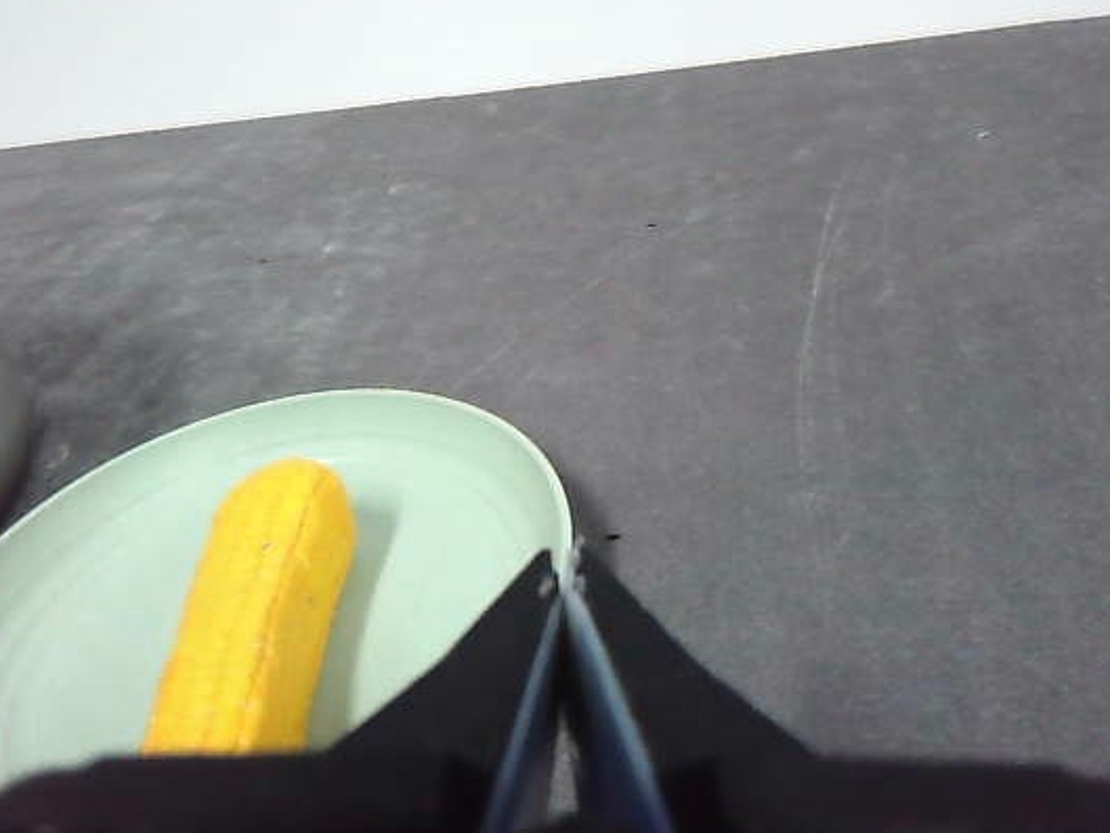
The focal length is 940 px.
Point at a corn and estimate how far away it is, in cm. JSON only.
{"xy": [246, 659], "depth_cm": 23.9}
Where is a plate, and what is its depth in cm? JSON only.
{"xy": [28, 674], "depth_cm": 29.1}
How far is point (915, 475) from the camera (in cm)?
31.4
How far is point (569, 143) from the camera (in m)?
0.628
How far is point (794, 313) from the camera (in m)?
0.409
